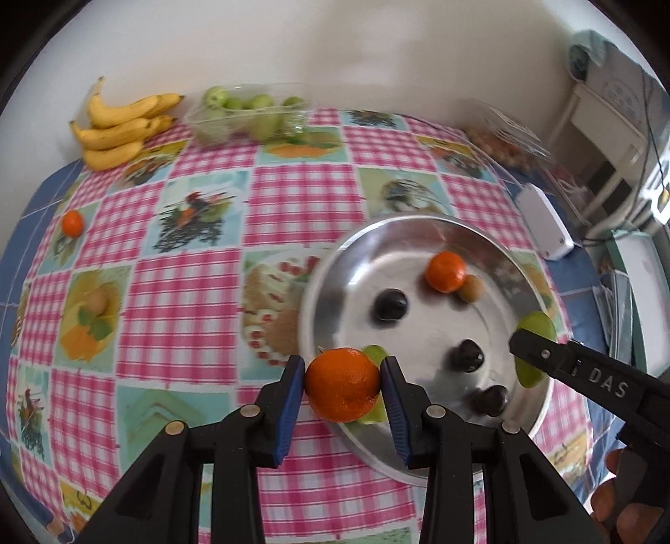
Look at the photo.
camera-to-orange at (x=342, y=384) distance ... 0.108m
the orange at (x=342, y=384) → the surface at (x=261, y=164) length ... 0.283m
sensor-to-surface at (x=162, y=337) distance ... 0.180m
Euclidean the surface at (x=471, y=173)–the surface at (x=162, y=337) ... 0.448m
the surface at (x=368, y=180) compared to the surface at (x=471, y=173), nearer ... the surface at (x=368, y=180)
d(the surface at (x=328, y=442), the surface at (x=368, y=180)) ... 0.275m
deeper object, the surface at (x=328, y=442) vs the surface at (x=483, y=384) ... the surface at (x=483, y=384)
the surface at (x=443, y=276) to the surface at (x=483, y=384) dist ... 0.103m
